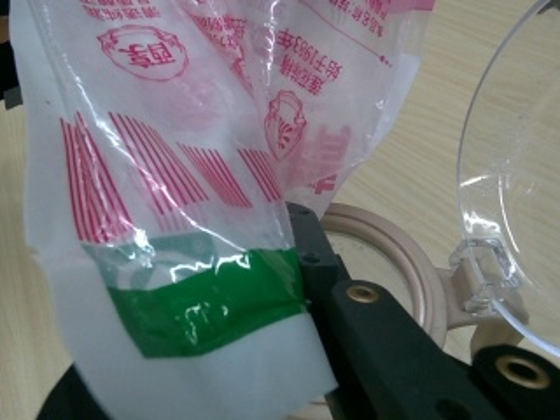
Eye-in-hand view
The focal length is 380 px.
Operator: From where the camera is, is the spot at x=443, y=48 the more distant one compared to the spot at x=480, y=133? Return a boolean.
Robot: True
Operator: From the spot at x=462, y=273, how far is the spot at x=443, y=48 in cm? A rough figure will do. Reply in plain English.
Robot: About 34 centimetres.
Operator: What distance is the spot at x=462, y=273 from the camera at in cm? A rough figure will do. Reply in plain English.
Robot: About 11 centimetres from the camera.
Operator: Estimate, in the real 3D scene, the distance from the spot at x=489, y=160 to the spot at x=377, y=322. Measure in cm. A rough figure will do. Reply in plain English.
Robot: approx 8 centimetres
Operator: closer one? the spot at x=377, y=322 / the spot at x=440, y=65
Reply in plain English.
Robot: Closer: the spot at x=377, y=322
